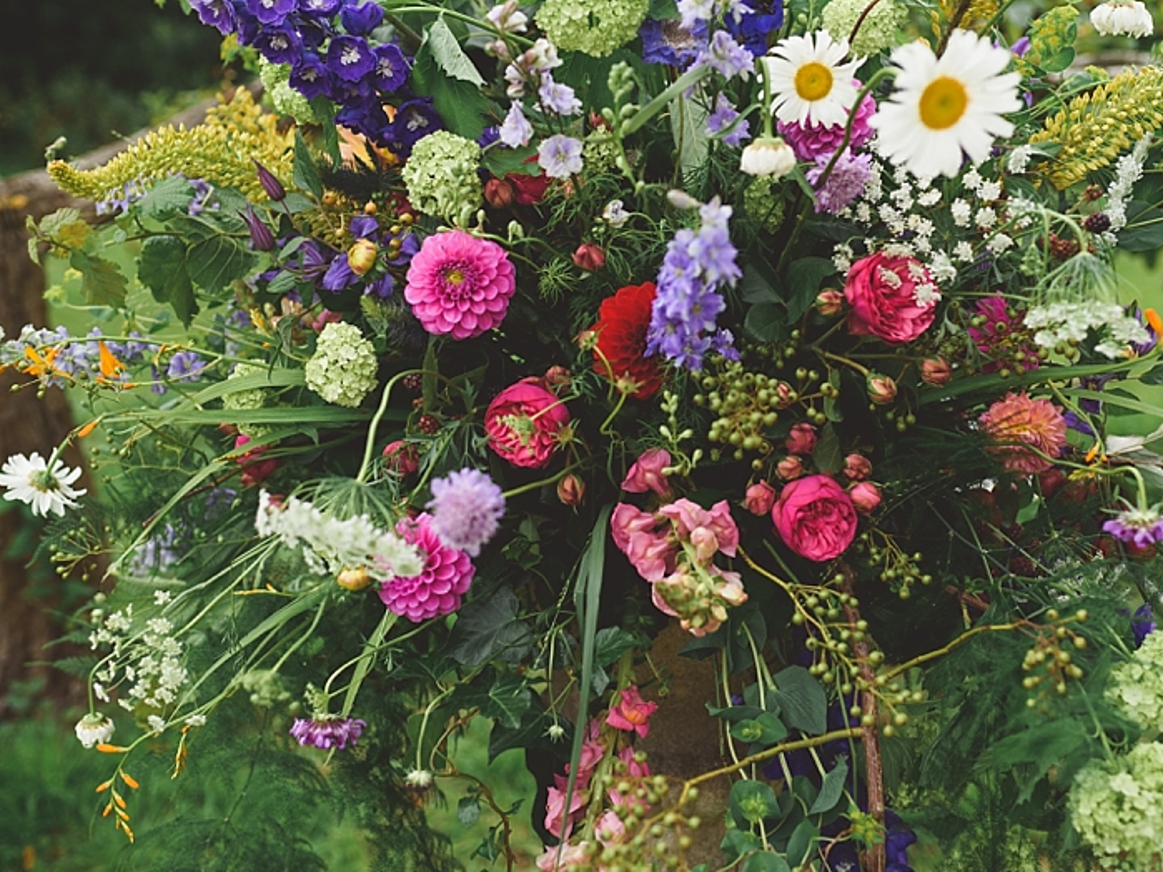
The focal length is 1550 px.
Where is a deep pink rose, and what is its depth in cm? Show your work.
Pixel: (890, 298)
Endpoints: (847, 282), (935, 315)
Span in the image = sqrt((935 - 847)^2 + (315 - 282)^2) = 94 px
Physical span: about 5.2 cm
Depth = focal length * physical span / span in the image = 1550 * 5.2 / 94 = 85.7 cm
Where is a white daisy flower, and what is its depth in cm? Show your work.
Pixel: (947, 105)
Endpoints: (892, 162), (1002, 47)
Span in the image = sqrt((1002 - 892)^2 + (162 - 47)^2) = 159 px
Physical span: about 7.9 cm
Depth = focal length * physical span / span in the image = 1550 * 7.9 / 159 = 77.0 cm
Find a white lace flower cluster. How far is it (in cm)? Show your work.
Pixel: (336, 540)
Endpoints: (258, 513), (421, 568)
Span in the image = sqrt((421 - 258)^2 + (568 - 513)^2) = 172 px
Physical span: about 8.8 cm
Depth = focal length * physical span / span in the image = 1550 * 8.8 / 172 = 79.3 cm
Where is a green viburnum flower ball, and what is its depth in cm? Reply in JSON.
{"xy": [594, 4], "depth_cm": 86.6}
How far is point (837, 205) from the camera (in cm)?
88.9
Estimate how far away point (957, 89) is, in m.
0.774
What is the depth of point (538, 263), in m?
0.962
